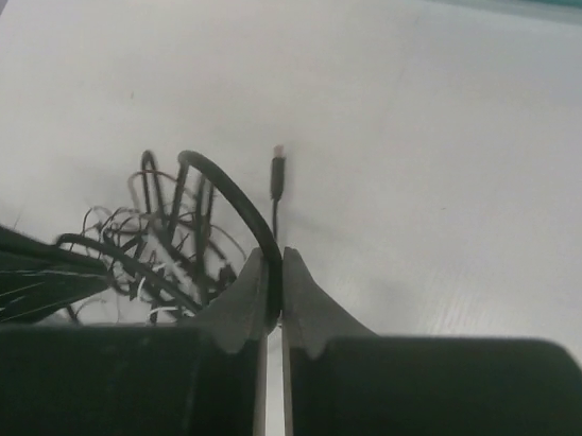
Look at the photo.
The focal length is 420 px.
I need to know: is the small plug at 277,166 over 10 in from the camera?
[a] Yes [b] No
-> a
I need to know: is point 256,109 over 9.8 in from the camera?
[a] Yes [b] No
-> a
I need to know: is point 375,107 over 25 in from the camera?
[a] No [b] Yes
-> a
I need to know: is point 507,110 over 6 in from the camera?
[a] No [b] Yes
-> b
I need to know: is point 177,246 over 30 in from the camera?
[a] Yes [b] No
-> b
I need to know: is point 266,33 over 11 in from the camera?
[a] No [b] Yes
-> b
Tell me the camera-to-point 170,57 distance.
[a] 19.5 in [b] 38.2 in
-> a
